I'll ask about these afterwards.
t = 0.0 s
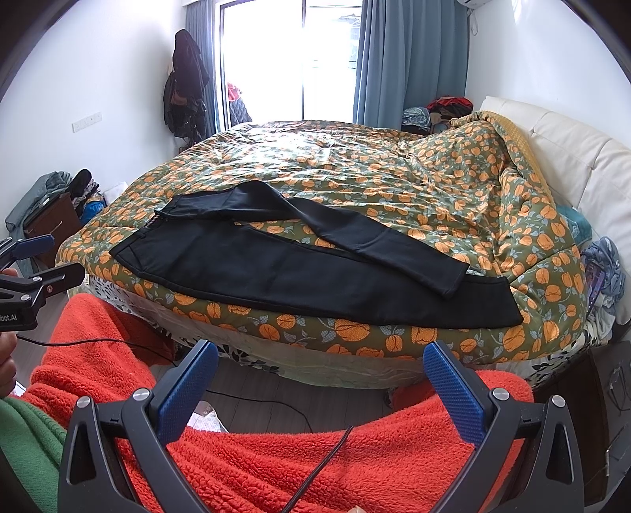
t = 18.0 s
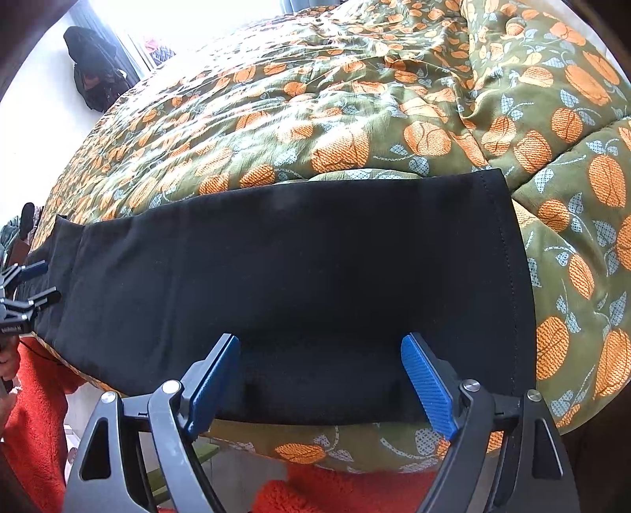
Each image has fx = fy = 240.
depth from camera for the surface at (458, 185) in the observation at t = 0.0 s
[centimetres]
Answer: 83.7cm
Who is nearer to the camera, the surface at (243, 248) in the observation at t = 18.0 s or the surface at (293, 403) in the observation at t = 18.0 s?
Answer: The surface at (293, 403) in the observation at t = 18.0 s
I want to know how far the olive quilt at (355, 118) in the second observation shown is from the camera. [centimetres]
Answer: 18.9cm
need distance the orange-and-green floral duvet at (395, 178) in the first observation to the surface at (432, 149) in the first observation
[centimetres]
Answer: 44.1cm
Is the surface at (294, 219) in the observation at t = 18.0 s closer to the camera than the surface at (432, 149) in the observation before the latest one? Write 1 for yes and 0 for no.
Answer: 1
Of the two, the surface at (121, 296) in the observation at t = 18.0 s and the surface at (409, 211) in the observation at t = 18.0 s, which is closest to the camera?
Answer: The surface at (409, 211) in the observation at t = 18.0 s
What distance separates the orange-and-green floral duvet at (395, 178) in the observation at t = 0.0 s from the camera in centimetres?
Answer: 83.8cm
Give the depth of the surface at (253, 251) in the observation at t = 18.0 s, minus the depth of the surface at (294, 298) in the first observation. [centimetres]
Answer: -26.4cm
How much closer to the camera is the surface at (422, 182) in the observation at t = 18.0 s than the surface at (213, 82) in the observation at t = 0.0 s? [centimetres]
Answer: 190.3cm
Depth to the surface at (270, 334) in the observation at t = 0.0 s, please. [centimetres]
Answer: 39.8cm
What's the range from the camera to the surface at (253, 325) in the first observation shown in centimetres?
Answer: 39.8cm
